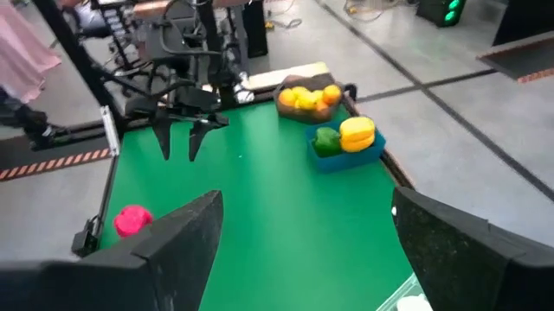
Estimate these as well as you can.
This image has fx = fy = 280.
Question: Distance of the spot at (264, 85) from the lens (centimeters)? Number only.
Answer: 101.0

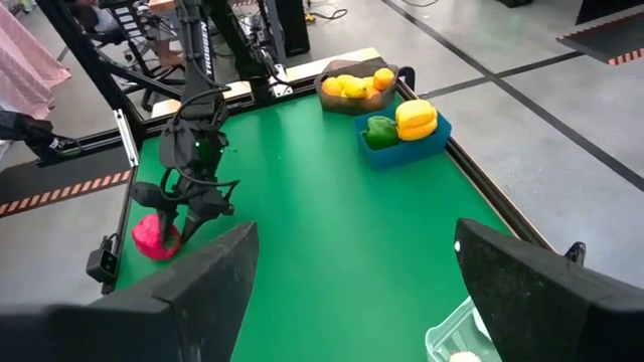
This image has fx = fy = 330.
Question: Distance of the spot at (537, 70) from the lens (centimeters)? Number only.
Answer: 225.2

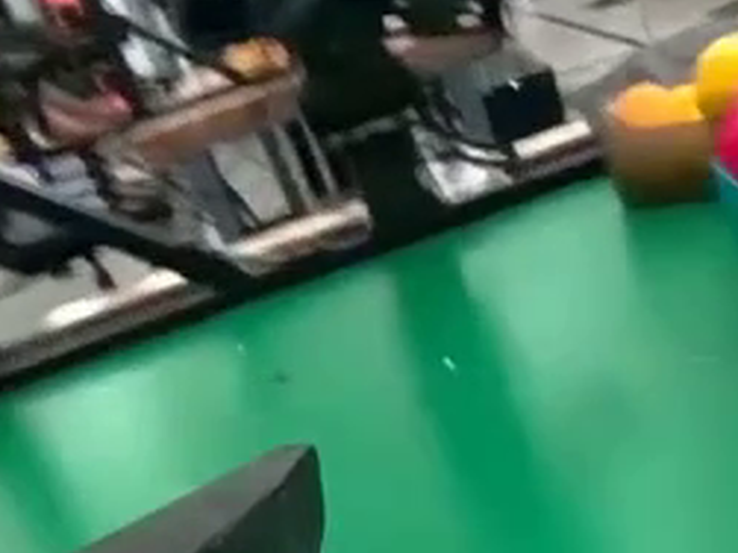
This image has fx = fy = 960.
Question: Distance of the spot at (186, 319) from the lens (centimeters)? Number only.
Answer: 84.1

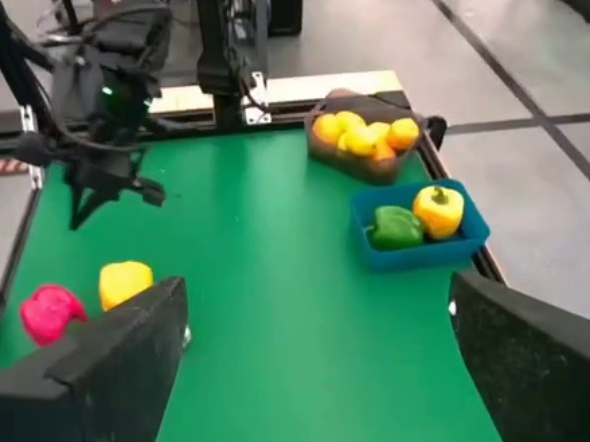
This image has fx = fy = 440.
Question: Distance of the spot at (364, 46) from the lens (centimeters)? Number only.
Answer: 275.3

